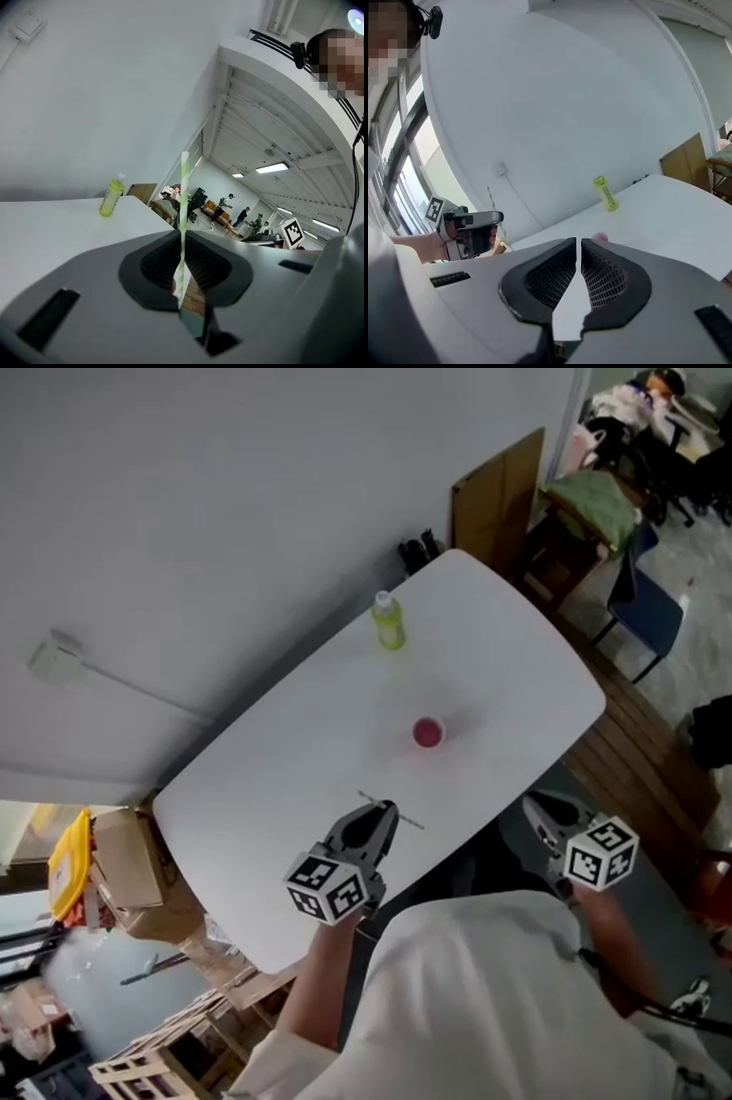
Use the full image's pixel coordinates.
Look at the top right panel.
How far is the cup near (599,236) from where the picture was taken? About 14.2 in
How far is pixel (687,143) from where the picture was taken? About 22.9 in
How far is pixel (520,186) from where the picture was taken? About 33.1 in
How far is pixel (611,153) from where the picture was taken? About 28.2 in
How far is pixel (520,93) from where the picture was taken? About 27.4 in
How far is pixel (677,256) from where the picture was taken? About 6.9 in
